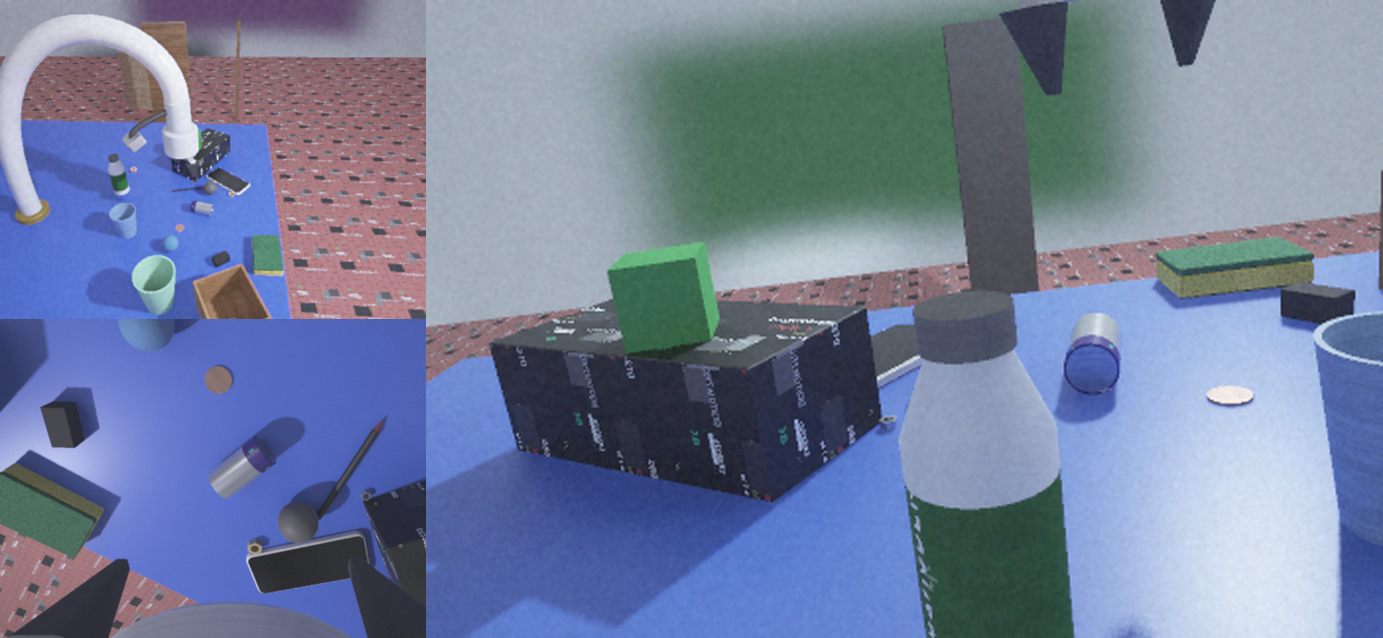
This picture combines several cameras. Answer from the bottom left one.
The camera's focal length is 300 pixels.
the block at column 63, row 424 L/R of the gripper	left
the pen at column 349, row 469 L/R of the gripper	right
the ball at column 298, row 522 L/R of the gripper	right
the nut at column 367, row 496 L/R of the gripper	right
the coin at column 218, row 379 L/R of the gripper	left
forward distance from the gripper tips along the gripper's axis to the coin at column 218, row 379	18.0 centimetres
